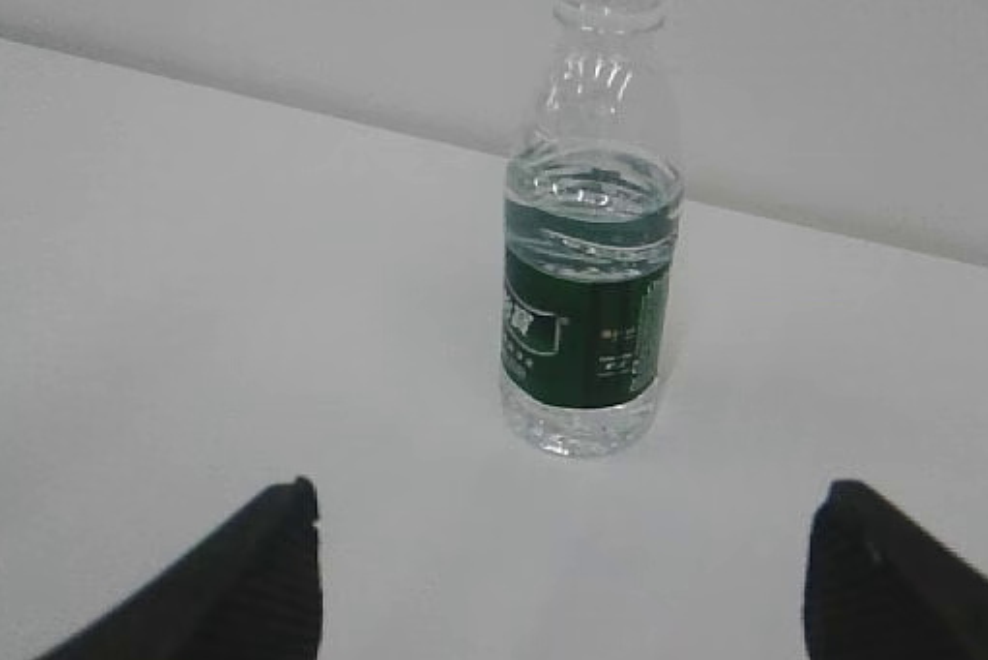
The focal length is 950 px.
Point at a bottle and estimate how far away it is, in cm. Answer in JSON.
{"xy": [588, 211], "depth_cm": 29.9}
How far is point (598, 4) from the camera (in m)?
0.27
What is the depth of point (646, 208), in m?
0.30
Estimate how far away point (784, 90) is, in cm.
49.9
